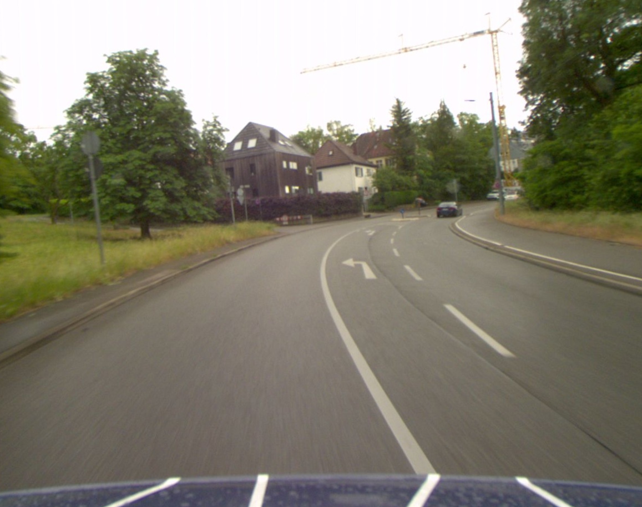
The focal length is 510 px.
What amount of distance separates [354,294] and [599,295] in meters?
4.43

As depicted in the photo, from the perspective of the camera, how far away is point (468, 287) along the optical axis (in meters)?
11.2

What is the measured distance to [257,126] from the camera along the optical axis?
5736 centimetres

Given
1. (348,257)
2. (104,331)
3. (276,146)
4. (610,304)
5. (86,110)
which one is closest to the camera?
(104,331)

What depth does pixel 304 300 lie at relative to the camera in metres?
9.66

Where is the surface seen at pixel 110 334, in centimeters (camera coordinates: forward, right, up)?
(722, -314, -120)

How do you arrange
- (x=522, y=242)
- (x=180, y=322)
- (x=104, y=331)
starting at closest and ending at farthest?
(x=104, y=331)
(x=180, y=322)
(x=522, y=242)

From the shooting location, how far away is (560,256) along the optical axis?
593 inches

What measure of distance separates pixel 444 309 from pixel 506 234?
1672 cm

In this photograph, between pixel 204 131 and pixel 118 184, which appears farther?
pixel 204 131

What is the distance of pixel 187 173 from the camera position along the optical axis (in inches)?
1323

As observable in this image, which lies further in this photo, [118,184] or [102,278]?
[118,184]

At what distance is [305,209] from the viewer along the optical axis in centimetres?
4898

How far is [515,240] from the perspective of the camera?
20.7 metres

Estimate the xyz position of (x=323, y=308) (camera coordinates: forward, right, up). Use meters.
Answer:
(8.90, -0.03, -0.93)

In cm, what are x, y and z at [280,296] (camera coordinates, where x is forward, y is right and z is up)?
(1015, -88, -85)

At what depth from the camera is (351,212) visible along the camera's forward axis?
57.1 meters

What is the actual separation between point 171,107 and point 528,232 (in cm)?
2128

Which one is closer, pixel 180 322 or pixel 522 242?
pixel 180 322

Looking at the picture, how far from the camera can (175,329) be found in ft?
24.8

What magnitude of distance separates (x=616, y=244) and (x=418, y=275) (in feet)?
23.1

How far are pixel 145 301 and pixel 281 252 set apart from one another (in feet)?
34.5

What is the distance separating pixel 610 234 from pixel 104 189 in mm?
25200
